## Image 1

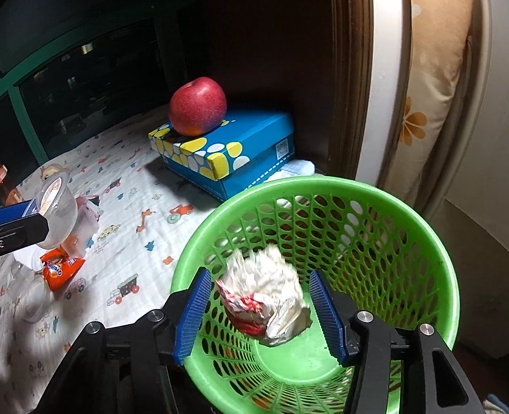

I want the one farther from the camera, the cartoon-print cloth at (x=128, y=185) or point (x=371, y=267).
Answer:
the cartoon-print cloth at (x=128, y=185)
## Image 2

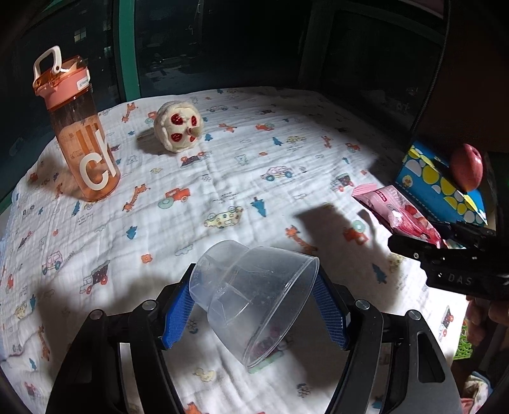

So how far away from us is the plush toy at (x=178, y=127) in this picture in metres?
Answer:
roughly 0.264 meters
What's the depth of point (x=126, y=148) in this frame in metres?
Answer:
roughly 0.315 meters
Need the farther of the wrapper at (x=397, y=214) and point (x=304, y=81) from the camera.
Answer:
point (x=304, y=81)
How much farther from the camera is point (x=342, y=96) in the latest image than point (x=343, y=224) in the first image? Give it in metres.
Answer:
0.289 meters
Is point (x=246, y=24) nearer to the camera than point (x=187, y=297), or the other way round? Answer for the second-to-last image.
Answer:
point (x=187, y=297)
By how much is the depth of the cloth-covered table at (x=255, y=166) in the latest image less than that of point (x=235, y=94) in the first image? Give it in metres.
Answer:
0.103 meters
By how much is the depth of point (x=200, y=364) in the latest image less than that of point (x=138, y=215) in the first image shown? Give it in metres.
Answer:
0.214 meters
